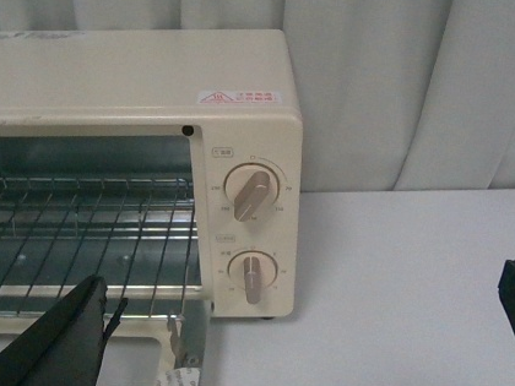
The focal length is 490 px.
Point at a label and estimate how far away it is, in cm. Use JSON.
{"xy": [212, 96], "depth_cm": 32.5}
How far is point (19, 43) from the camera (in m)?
0.43
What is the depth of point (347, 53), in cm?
48.6
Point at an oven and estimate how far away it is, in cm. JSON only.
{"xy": [27, 163], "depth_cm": 51.3}
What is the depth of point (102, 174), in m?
0.52
